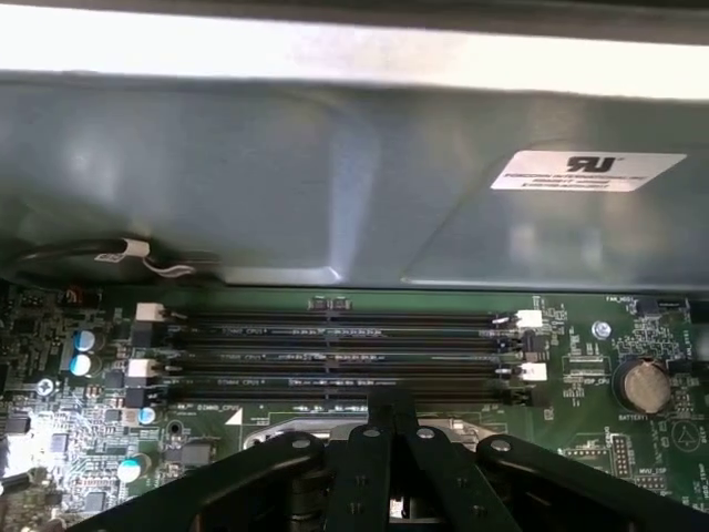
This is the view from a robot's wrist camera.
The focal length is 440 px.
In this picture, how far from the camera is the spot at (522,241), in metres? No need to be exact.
0.12m
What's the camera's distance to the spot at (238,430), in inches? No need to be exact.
7in
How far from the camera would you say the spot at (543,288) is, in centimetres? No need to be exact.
19cm
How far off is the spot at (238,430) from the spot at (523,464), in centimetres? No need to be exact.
11cm
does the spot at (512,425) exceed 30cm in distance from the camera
Nope
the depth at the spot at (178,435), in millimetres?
166mm
